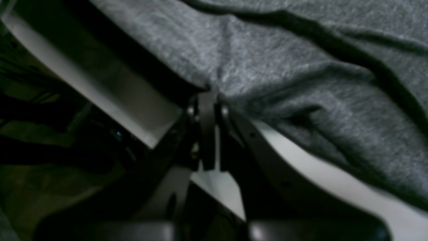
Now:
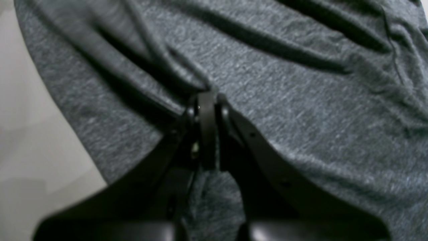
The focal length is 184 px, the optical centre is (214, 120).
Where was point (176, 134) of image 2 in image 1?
on the gripper
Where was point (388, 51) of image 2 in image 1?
out of view
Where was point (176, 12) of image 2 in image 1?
out of view
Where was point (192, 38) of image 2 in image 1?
out of view
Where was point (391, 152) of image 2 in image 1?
out of view
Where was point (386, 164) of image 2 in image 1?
out of view
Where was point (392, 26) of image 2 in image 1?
out of view
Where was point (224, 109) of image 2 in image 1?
on the gripper
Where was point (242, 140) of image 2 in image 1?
on the gripper
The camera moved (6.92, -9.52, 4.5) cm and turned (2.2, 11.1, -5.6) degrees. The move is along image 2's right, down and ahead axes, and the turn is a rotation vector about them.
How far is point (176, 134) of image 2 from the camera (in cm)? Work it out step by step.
Match in image 1: it moves with the camera, so can't triangulate
Depth by eye ≈ 8.4 cm
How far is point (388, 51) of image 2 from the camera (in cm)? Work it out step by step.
Match in image 1: out of view, so can't triangulate
Depth by eye ≈ 19.4 cm
